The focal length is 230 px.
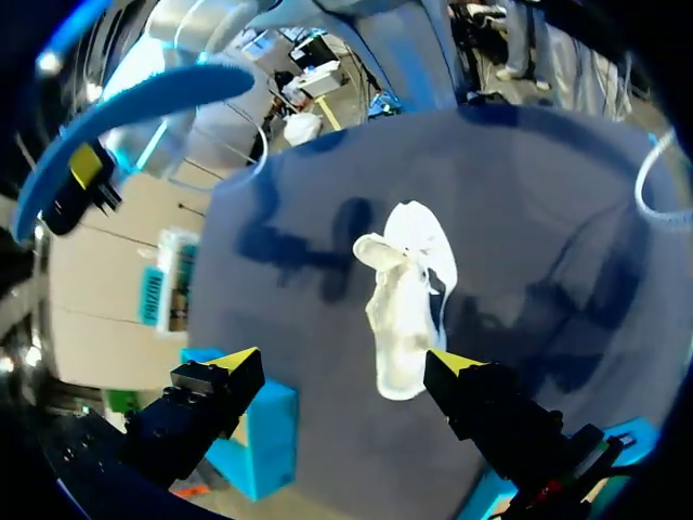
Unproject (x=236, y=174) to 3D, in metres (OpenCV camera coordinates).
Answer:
(-0.424, -0.356, 0.780)

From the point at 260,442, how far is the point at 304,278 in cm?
36.5

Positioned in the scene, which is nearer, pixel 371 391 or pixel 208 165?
pixel 371 391

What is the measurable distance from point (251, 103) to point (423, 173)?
8.655 ft

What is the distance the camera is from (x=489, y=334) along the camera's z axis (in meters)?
0.281

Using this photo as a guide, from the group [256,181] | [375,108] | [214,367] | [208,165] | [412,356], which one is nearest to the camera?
[214,367]

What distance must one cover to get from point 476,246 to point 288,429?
52.1 centimetres

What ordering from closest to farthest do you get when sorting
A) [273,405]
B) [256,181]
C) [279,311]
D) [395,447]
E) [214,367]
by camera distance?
1. [214,367]
2. [395,447]
3. [273,405]
4. [279,311]
5. [256,181]

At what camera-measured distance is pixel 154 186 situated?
1365 millimetres

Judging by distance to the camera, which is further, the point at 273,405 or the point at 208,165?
the point at 208,165

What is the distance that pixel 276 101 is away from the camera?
85.47 inches

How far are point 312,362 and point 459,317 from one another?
11.57 inches

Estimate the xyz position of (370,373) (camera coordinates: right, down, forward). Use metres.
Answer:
(0.046, 0.188, 0.367)

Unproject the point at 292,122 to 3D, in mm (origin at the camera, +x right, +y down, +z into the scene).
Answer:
(-444, -1228, 1664)

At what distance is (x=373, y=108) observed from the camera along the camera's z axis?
3.415 ft

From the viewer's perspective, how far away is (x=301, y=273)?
493 mm

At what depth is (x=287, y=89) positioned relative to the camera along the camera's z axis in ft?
6.180

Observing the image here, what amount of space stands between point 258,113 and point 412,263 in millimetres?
2794

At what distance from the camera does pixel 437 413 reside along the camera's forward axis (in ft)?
0.953

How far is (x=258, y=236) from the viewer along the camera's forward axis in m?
0.607

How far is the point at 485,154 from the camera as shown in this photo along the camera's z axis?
329mm

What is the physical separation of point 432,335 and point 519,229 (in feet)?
0.741

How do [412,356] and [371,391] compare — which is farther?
[371,391]
